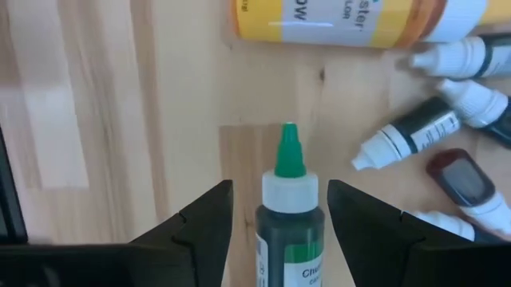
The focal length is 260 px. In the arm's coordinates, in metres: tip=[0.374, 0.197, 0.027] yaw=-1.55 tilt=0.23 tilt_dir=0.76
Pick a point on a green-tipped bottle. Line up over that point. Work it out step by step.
Green-tipped bottle: at (289, 211)
Spot straight below the gripper: (282, 184)
Offset right in the image ≈ 0.004 m
Offset up in the image ≈ -0.011 m
Image right, in the arm's axes = (cos(yaw), sin(yaw)) = (cos(-1.55), sin(-1.55)) = (0.021, -1.000)
Image up, in the arm's axes = (-sin(yaw), cos(yaw)) = (1.000, 0.021)
Move = offset right · image right + offset up · image up = 0.004 · (0.021, -1.000) + (-0.011) · (1.000, 0.021) = (-0.011, -0.004) m
Goal = tip + move = (0.374, 0.197) + (-0.011, -0.004) = (0.363, 0.193) m
Length of the move = √((-0.011)² + (-0.004)²) = 0.012 m
Lined up to begin with (within 0.02 m)? 0.012 < 0.02, so yes
